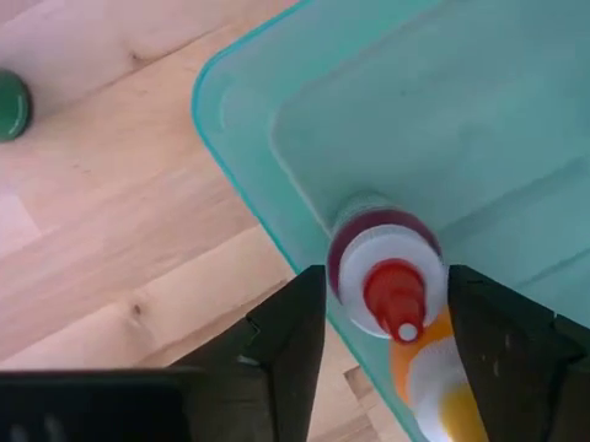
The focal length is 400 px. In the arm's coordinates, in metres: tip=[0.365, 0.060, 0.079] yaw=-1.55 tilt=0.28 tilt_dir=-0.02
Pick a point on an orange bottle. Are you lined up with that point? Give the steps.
Orange bottle: pixel (439, 381)
Spot straight below the gripper: (395, 287)
Gap right in the image ≈ 0.012 m
Gap up in the image ≈ -0.023 m
Image right, in the arm's axes = (cos(yaw), sin(yaw)) = (cos(-1.55), sin(-1.55)) = (0.021, -1.000)
Image up, in the arm's axes = (-sin(yaw), cos(yaw)) = (1.000, 0.021)
Move = gap right * image right + gap up * image up = 0.012 * (0.021, -1.000) + (-0.023) * (1.000, 0.021) = (-0.023, -0.012) m
Goal = tip + move = (0.365, 0.060) + (-0.023, -0.012) = (0.342, 0.048) m
Distance to move = sqrt((-0.023)^2 + (-0.012)^2) = 0.026 m
Lined up (within 0.02 m)? 0.026 >= 0.02, so no
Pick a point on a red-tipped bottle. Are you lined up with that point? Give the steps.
Red-tipped bottle: pixel (384, 276)
Spot straight below the gripper: (395, 287)
Gap right in the image ≈ -0.005 m
Gap up in the image ≈ 0.006 m
Image right, in the arm's axes = (cos(yaw), sin(yaw)) = (cos(-1.55), sin(-1.55)) = (0.021, -1.000)
Image up, in the arm's axes = (-sin(yaw), cos(yaw)) = (1.000, 0.021)
Move = gap right * image right + gap up * image up = -0.005 * (0.021, -1.000) + 0.006 * (1.000, 0.021) = (0.006, 0.005) m
Goal = tip + move = (0.365, 0.060) + (0.006, 0.005) = (0.371, 0.065) m
Distance to move = sqrt(0.006^2 + 0.005^2) = 0.008 m
Lined up (within 0.02 m)? 0.008 < 0.02, so yes
